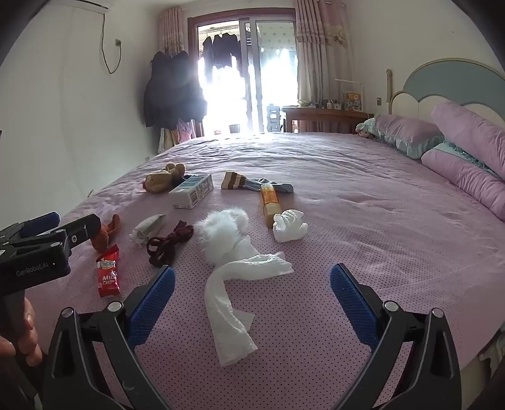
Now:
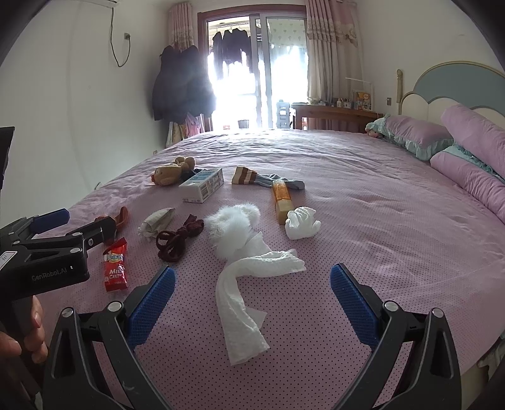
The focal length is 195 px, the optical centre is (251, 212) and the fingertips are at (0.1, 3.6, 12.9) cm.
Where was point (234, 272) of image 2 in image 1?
[222, 276]
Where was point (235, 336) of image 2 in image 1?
[224, 338]
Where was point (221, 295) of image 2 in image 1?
[209, 298]
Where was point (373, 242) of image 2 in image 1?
[362, 242]
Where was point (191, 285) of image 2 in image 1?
[181, 289]
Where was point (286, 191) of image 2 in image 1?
[274, 195]
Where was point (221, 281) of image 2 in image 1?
[209, 284]
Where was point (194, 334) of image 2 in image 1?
[185, 336]
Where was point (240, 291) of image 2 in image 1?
[229, 294]
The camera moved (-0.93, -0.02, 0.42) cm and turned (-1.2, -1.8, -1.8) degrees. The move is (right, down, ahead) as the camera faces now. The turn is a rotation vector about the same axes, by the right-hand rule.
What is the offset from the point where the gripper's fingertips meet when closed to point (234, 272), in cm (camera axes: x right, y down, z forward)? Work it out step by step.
Same point in image 1: (222, 276)
Lens distortion: small
With the camera's turn undone = (222, 276) rotated by (1.2, 1.8, 1.8) degrees = (226, 270)
Shift in x = 226 - 234 = -8 px, too small to triangulate
Depth by eye ≈ 20.1 cm
Right of the camera ≈ -1.8 cm
Down from the camera ≈ 6.5 cm
Offset = (right, down, depth) - fingertips = (-1.8, 6.5, 20.1) - (0.1, 3.6, 12.9) = (-1.9, 2.9, 7.2) cm
Would the fingertips close on that exact spot? no
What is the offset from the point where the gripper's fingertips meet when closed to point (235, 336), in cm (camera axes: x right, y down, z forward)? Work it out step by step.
Same point in image 1: (224, 338)
Lens distortion: too large to triangulate
Depth by eye ≈ 14.7 cm
Right of the camera ≈ -1.4 cm
Down from the camera ≈ 11.1 cm
Offset = (right, down, depth) - fingertips = (-1.4, 11.1, 14.7) - (0.1, 3.6, 12.9) = (-1.5, 7.5, 1.8) cm
Would the fingertips close on that exact spot? no
